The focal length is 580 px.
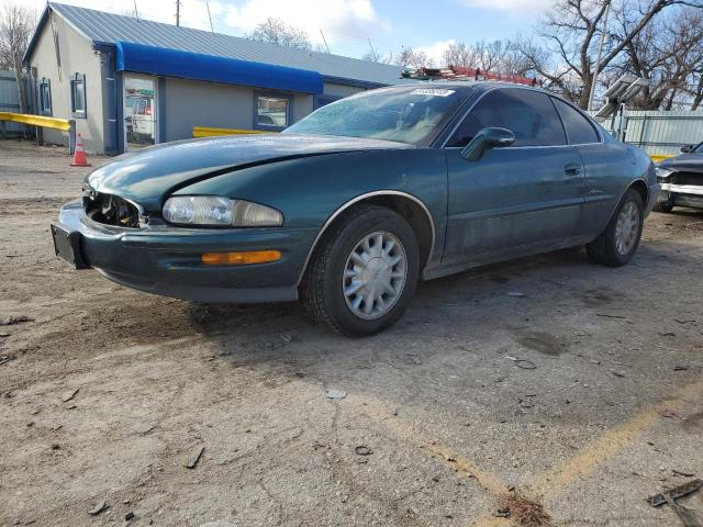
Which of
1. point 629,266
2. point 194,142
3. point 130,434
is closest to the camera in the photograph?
point 130,434

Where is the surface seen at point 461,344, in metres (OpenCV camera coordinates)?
(0.66, 0.49, 3.51)

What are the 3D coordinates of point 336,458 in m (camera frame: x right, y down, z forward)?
(-0.06, 0.76, 2.28)

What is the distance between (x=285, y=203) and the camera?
2.99m

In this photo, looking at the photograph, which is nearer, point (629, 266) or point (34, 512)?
point (34, 512)

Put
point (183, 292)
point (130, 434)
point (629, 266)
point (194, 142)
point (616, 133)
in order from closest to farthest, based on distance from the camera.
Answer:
point (130, 434) < point (183, 292) < point (194, 142) < point (629, 266) < point (616, 133)

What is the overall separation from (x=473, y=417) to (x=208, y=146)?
7.21 ft

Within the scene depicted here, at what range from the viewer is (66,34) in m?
19.1

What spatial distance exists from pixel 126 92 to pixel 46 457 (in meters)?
17.5

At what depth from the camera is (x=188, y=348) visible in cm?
325

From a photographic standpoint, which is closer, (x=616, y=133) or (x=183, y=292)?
(x=183, y=292)

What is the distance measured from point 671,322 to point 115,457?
374 cm

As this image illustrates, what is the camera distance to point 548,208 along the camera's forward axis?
4484 millimetres

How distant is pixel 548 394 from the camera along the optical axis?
290 centimetres

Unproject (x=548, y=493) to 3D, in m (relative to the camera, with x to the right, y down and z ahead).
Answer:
(0.72, 0.84, 2.14)

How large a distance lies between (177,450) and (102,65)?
17315mm

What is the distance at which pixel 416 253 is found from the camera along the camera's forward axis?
11.8 ft

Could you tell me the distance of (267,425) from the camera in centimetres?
250

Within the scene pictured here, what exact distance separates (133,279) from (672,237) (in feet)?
23.2

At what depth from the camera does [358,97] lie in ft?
15.6

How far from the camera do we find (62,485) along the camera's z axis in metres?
2.06

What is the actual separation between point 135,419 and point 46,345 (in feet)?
3.46

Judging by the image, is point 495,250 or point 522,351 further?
point 495,250
